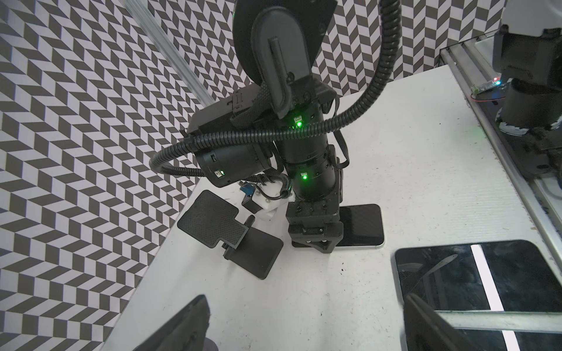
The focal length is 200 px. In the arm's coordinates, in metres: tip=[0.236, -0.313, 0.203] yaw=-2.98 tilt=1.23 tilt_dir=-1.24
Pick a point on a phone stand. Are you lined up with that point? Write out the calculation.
Phone stand: pixel (231, 234)
Where the gripper would land, going straight down: (369, 343)
Gap right in the image ≈ -0.163 m
Gap up in the image ≈ 0.125 m
Image right, in the arm's axes = (cos(yaw), sin(yaw)) = (cos(-2.98), sin(-2.98)) = (-0.987, -0.161)
Image up, in the arm's axes = (-sin(yaw), cos(yaw)) = (0.161, -0.987)
Move = gap right · image right + gap up · image up = -0.163 · (-0.987, -0.161) + 0.125 · (0.161, -0.987) = (0.181, -0.097) m
Goal = tip + move = (0.236, -0.313) + (0.181, -0.097) = (0.417, -0.410) m
Length of the move = √(0.181² + (-0.097)²) = 0.205 m
Lined up (within 0.02 m)? 0.205 ≥ 0.02, so no
